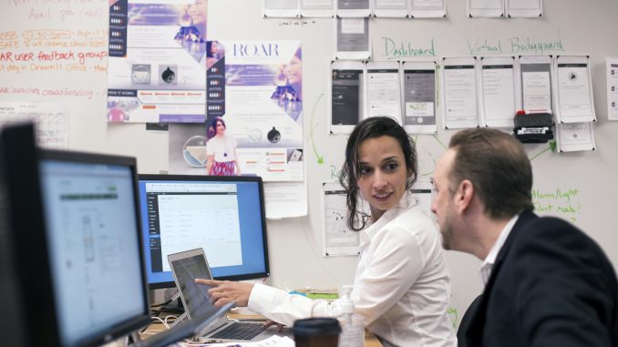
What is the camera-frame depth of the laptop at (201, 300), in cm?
170.2
